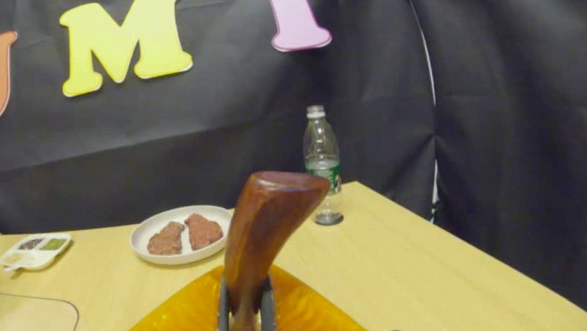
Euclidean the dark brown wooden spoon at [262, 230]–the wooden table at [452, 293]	32 cm
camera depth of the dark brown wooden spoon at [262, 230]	10 cm
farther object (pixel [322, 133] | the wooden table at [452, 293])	Pixel [322, 133]
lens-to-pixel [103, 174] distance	61 cm
